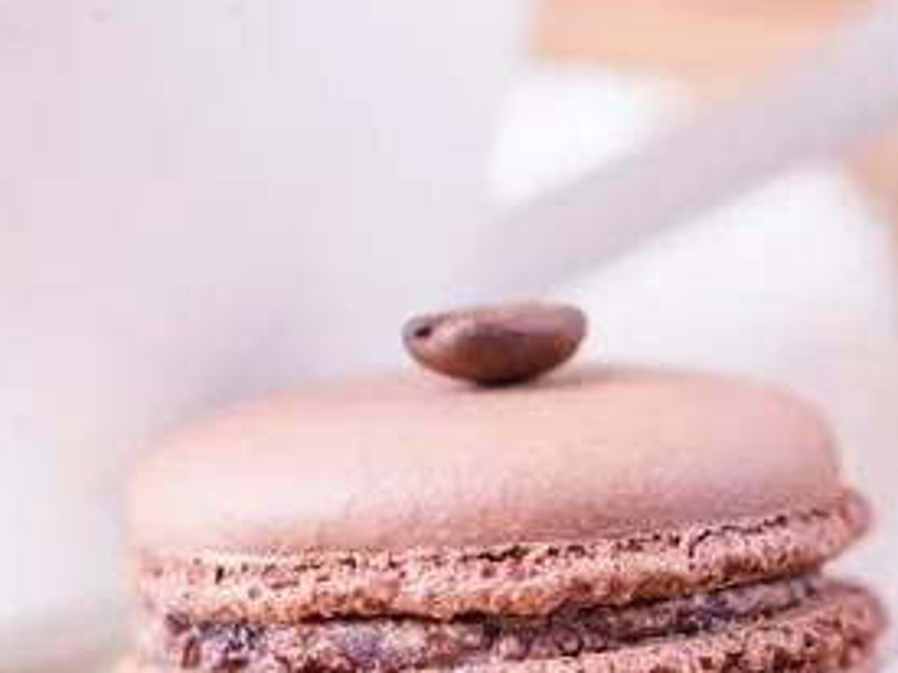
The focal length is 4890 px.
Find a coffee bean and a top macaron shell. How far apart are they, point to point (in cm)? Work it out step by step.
Coffee bean: at (497, 341), depth: about 29.5 cm
Top macaron shell: at (481, 465), depth: about 28.2 cm
Gap in the image plane: about 0.7 cm
Depth gap = 29.5 - 28.2 = 1.3 cm
Distance = sqrt(gap in the image plane^2 + depth gap^2) = sqrt(0.7^2 + 1.3^2) = 1.5 cm
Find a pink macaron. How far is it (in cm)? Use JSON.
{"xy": [494, 602], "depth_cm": 27.9}
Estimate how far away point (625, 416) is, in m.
0.29
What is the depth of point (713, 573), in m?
0.28
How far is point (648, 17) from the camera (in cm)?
47.6
